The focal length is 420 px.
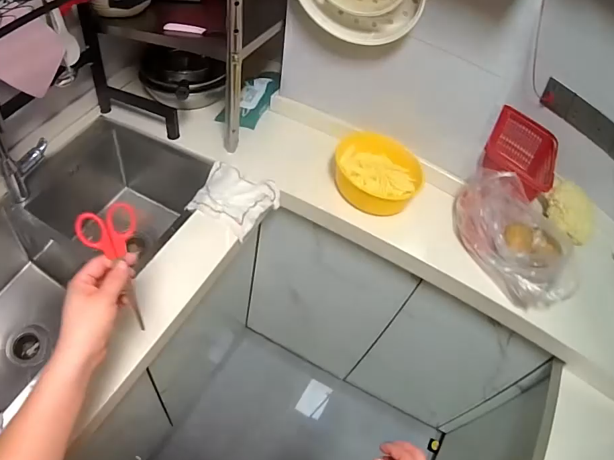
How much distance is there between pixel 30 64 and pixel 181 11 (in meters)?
0.41

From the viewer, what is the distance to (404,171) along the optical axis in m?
0.94

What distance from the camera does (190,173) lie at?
1.40 m

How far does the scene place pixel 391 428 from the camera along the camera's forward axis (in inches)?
55.64

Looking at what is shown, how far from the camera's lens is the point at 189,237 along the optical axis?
77.7 centimetres

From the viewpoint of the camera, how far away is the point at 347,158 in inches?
37.50

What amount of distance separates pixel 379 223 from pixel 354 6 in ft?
1.98

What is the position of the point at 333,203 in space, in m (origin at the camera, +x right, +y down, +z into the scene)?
(0.074, -0.071, 1.135)

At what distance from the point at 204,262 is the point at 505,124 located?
0.96m

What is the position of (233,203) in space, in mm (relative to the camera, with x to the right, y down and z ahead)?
(-153, -56, 848)

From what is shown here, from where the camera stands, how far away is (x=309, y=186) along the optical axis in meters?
1.09

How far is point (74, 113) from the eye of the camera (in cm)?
94.1

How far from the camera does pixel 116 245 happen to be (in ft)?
1.38

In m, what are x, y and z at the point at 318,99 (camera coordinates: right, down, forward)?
(0.041, -0.323, 1.003)

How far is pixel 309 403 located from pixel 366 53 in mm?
1202

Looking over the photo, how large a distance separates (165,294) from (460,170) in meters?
0.74

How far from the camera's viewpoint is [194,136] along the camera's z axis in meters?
1.03

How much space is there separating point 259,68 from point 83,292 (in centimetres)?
101.0
